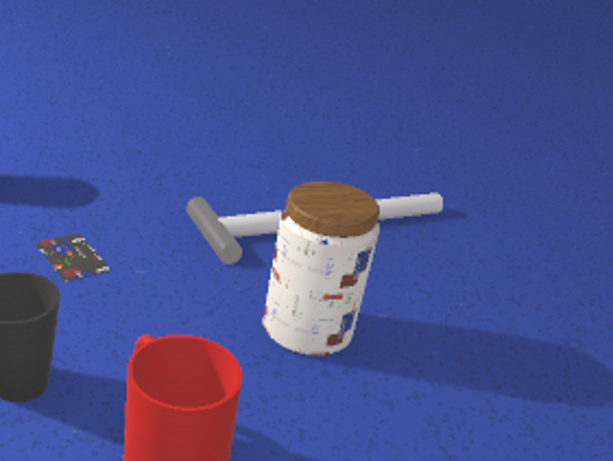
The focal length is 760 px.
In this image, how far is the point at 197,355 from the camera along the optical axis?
1.906 ft

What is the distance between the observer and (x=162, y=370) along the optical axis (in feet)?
1.91

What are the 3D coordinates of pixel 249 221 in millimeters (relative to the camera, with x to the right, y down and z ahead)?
(-67, -9, 893)

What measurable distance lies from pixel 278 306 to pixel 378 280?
0.18 metres

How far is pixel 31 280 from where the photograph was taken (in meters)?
0.61

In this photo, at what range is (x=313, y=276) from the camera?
0.68 m

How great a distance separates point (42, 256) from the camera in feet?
2.63

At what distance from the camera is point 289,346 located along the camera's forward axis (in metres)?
0.72

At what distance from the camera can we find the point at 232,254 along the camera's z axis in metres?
0.84

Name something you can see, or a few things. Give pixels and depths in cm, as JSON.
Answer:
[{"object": "jar", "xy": [321, 267], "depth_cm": 67.8}, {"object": "card", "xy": [73, 256], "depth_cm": 80.9}, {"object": "mug", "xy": [179, 438], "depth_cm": 51.7}]

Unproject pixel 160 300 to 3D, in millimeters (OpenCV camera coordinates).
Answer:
(-149, 71, 768)

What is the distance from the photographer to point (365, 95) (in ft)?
4.56
